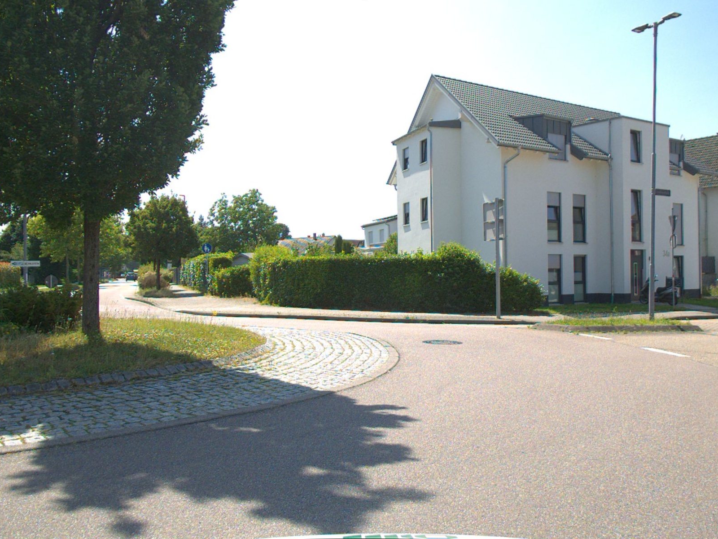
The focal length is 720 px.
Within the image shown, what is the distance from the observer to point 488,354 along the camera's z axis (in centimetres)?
1257

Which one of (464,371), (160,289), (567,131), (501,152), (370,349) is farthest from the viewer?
(160,289)

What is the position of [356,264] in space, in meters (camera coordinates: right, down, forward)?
(-0.07, -0.17, 28.34)

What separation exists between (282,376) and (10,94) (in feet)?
19.4

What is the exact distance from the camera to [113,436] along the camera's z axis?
6.18 metres

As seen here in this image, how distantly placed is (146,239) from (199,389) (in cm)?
3764

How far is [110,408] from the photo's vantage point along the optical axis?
7.17 m

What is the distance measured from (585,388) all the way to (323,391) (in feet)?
10.9

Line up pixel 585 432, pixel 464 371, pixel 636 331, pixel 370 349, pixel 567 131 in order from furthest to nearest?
pixel 567 131 > pixel 636 331 > pixel 370 349 > pixel 464 371 > pixel 585 432

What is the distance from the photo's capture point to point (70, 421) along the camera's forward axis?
6.59 meters

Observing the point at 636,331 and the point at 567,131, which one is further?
the point at 567,131

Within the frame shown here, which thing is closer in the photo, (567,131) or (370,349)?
(370,349)

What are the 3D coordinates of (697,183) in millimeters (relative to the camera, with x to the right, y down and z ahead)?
(19514, -4705, 41676)

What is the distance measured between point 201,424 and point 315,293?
22861 mm

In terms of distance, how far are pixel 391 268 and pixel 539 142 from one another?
402 inches

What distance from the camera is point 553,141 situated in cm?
3415

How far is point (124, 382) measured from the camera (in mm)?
8546

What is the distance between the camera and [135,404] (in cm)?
740

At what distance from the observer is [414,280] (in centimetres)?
2757

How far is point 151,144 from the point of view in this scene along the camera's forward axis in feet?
33.4

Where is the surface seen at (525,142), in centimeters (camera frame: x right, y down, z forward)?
(735, -536, 3195)

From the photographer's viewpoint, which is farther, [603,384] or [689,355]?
[689,355]

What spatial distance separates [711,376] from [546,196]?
2412 centimetres
